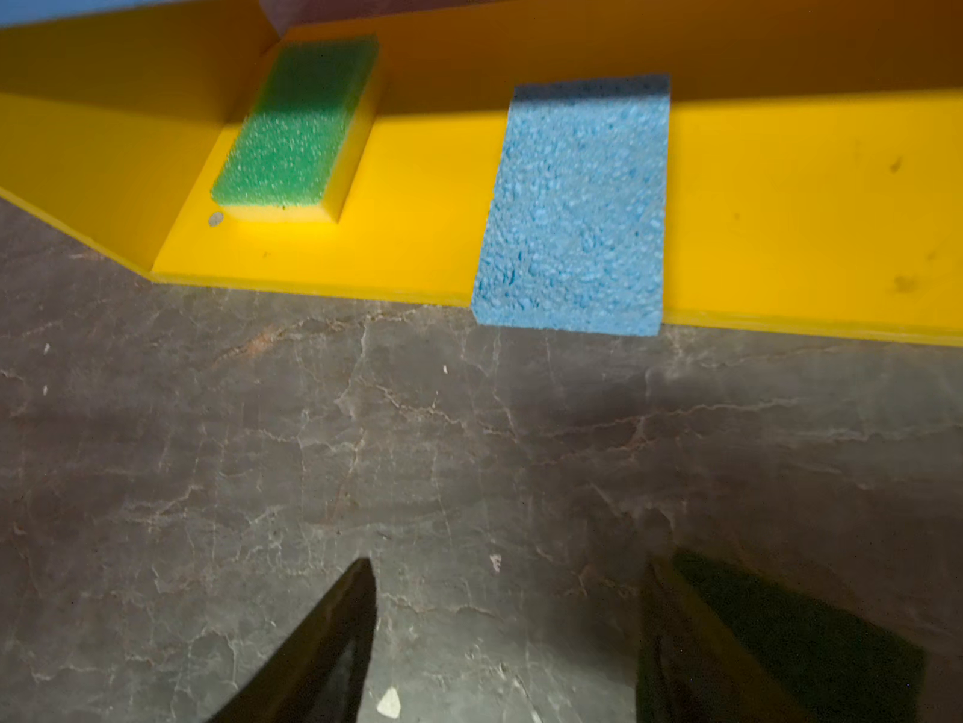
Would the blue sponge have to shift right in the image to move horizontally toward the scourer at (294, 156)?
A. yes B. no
B.
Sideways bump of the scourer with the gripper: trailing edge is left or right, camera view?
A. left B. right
B.
